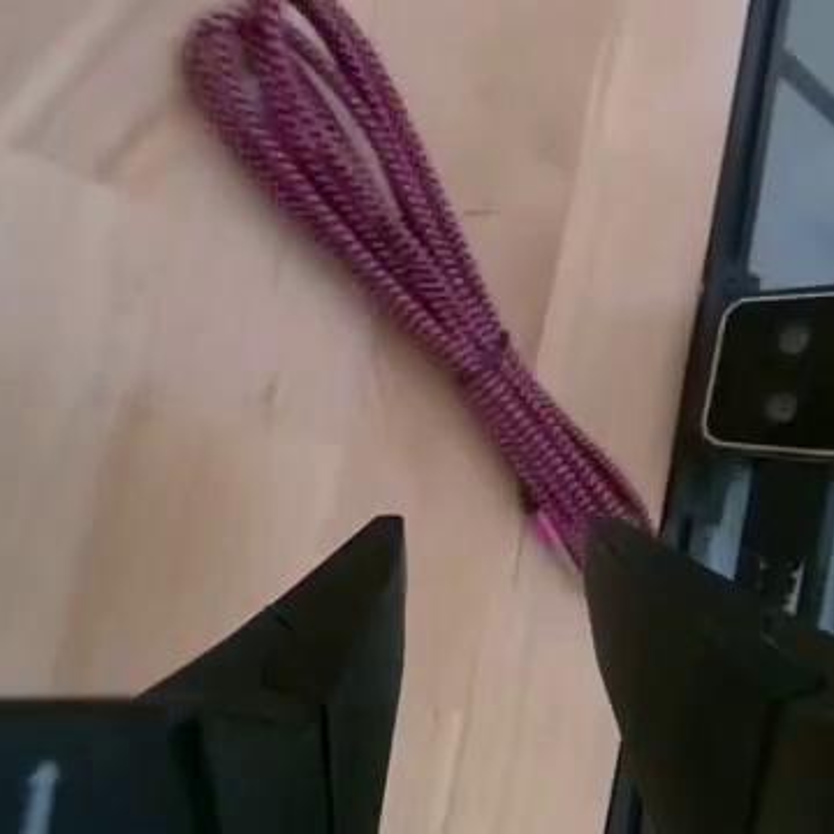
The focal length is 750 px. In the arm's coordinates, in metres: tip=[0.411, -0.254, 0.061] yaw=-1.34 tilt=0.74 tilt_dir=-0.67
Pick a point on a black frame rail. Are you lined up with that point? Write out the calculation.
Black frame rail: pixel (740, 167)
Where the gripper would land, going straight down: (314, 534)
Gap right in the picture ≈ 0.142 m
Gap up in the picture ≈ 0.110 m
Picture right, in the arm's axes = (cos(yaw), sin(yaw)) = (cos(-1.34), sin(-1.34)) = (0.229, -0.973)
Picture up, in the arm's axes = (-sin(yaw), cos(yaw)) = (0.973, 0.229)
Move = gap right * picture right + gap up * picture up = 0.142 * (0.229, -0.973) + 0.110 * (0.973, 0.229) = (0.140, -0.113) m
Target = tip + move = (0.411, -0.254) + (0.140, -0.113) = (0.551, -0.367) m
Length of the move = sqrt(0.140^2 + (-0.113)^2) = 0.180 m
Lined up (within 0.02 m)? 0.180 >= 0.02, so no
